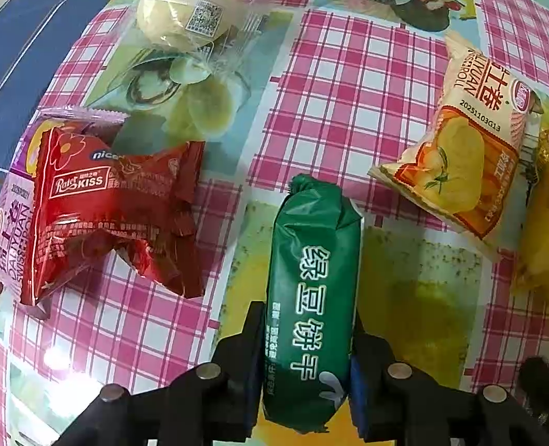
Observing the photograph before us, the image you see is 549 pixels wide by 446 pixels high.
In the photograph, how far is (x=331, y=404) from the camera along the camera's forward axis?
8.3 centimetres

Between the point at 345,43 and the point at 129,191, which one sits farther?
the point at 345,43

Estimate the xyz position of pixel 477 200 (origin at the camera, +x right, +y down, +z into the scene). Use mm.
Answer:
(79, -9, 106)

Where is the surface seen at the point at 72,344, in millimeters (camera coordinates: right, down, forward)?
(-103, 60, 129)

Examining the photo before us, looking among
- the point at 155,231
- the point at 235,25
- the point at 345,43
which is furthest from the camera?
the point at 345,43

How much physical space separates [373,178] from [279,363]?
9.2 centimetres

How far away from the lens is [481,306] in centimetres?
12.1

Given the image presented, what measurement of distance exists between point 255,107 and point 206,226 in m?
0.064

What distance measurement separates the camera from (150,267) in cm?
10.9

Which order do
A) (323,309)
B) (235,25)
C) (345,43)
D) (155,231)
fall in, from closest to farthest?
(323,309), (155,231), (235,25), (345,43)

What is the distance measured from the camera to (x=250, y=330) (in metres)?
0.096

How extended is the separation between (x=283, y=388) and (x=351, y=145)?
0.358 feet

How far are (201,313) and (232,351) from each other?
0.047 meters

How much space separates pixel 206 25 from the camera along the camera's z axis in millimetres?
129

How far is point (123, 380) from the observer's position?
0.405 ft

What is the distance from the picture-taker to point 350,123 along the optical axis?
0.482 ft

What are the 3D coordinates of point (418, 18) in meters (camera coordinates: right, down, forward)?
(0.090, -0.134, 0.160)

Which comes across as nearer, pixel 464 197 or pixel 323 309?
pixel 323 309

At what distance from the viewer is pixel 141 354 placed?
0.415ft

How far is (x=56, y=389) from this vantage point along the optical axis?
0.123 metres

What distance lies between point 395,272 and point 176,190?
0.097 metres

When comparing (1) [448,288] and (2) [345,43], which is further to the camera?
(2) [345,43]

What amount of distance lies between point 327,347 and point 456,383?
0.270 feet
